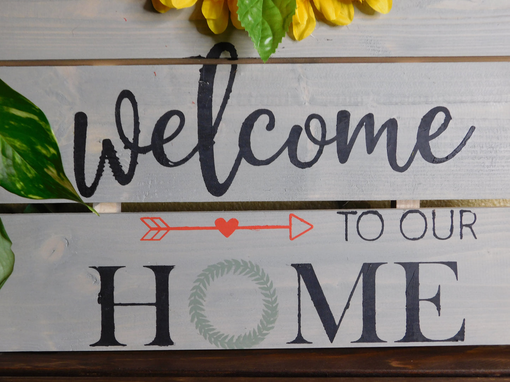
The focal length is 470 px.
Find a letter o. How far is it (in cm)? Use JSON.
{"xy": [370, 213], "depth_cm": 48.2}
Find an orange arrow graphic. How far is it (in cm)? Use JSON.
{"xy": [224, 227], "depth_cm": 48.1}
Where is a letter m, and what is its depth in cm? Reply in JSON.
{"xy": [326, 309], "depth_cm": 48.4}
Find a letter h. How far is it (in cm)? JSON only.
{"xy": [111, 305], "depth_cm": 48.0}
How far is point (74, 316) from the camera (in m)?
0.480
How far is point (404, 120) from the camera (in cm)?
47.8
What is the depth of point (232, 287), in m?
0.482
